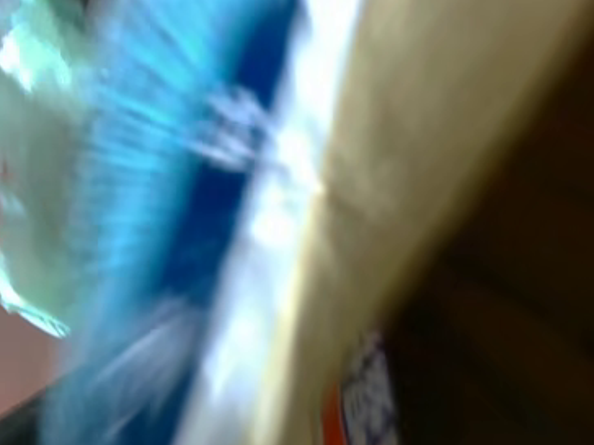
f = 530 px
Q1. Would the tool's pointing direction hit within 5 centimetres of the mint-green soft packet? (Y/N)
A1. N.

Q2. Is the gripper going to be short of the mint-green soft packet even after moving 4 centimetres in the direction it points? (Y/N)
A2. Y.

